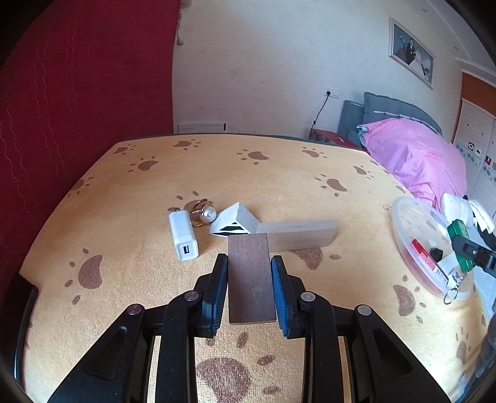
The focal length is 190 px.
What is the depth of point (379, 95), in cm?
140.4
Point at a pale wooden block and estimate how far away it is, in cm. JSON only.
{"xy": [314, 232], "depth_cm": 19.3}
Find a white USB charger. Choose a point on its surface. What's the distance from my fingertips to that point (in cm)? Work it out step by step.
Where the fingertips would meet: at (248, 260), depth ~ 13.1 cm
White USB charger: at (185, 241), depth ~ 16.4 cm
Ahead = object depth - fingertip depth = 16.4 - 13.1 = 3.3 cm
Right of the fingertips ~ -5.6 cm
Down from the fingertips ~ -0.7 cm
Distance = sqrt(ahead**2 + right**2 + down**2) = sqrt(3.3**2 + (-5.6)**2 + (-0.7)**2) = 6.5 cm
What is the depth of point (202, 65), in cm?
115.2
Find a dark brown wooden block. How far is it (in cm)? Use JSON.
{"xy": [248, 269], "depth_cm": 11.5}
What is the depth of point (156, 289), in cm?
15.1
